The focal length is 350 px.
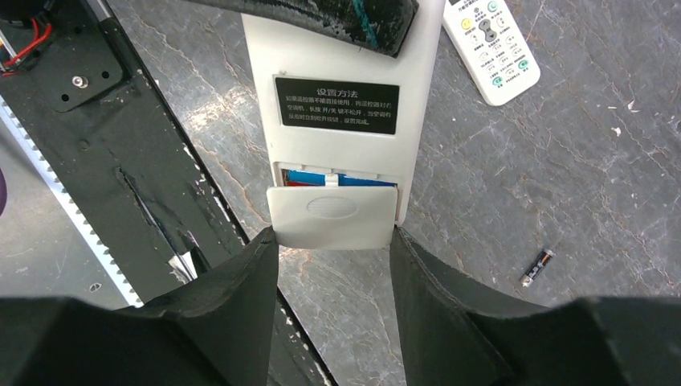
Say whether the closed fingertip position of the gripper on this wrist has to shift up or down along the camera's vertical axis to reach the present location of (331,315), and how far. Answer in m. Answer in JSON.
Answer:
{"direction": "down", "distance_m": 0.103}

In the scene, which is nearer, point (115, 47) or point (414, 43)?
point (414, 43)

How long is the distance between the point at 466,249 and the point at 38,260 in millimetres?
403

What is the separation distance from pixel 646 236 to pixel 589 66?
0.581ft

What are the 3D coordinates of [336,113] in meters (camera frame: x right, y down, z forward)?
(-0.001, -0.024, 0.107)

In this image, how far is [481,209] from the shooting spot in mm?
328

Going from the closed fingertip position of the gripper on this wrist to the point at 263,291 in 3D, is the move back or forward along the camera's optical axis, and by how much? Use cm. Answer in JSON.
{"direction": "back", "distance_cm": 4.5}

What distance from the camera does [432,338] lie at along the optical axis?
3.06 inches

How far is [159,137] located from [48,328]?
0.311m

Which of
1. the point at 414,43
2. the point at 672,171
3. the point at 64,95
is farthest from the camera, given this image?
the point at 672,171

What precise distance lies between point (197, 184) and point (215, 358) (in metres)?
0.274

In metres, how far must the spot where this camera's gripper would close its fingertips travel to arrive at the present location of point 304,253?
0.187

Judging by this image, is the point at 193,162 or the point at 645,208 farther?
the point at 645,208

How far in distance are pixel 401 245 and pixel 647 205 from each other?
0.351 meters

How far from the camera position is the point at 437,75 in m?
0.308

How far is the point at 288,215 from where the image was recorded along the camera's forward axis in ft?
0.442

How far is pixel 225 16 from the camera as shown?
295 mm

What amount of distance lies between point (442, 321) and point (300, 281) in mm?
276

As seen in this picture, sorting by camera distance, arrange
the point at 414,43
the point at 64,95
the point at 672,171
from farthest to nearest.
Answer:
1. the point at 672,171
2. the point at 64,95
3. the point at 414,43

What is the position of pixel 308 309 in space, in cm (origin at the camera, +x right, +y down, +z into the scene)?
(-2.9, 11.3, 33.9)

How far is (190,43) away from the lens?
0.297 m

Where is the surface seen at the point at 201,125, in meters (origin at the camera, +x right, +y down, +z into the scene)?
(-0.122, -0.061, 0.308)

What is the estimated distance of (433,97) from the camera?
1.020 feet

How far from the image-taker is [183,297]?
7.4 centimetres

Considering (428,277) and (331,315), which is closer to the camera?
(428,277)

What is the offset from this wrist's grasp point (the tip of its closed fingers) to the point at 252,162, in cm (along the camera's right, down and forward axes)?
(-7.7, -4.5, 16.5)

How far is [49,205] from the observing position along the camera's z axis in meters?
0.313
